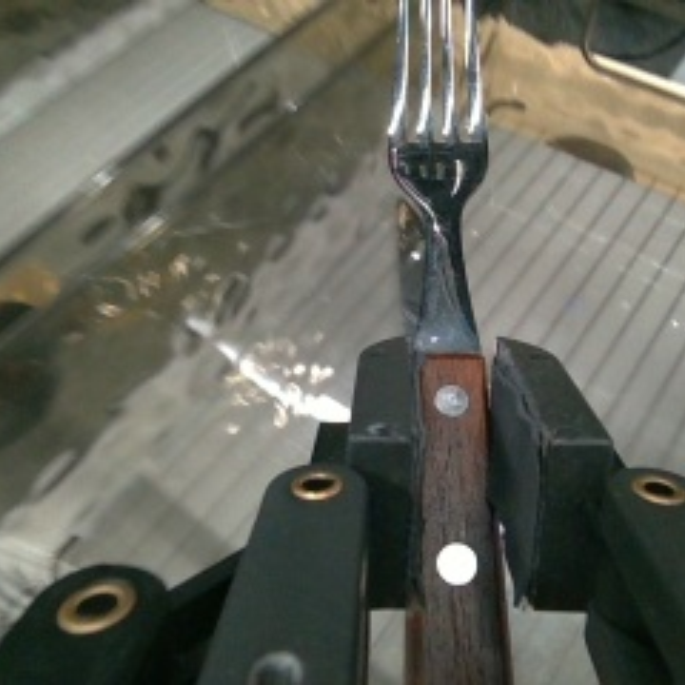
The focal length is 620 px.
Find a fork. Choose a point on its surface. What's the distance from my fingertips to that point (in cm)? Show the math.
Where the fingertips would meet: pixel (439, 378), depth ≈ 11.2 cm
Fork: pixel (435, 155), depth ≈ 11.8 cm
Forward = object depth - fingertip depth = 11.8 - 11.2 = 0.6 cm
Right of the fingertips ≈ 0.0 cm
Down from the fingertips ≈ -4.2 cm
Total distance = √(forward² + right² + down²) = √(0.6² + 0.0² + (-4.2)²) = 4.2 cm
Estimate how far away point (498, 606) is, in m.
0.080
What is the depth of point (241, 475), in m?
0.192
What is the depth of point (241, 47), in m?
0.304
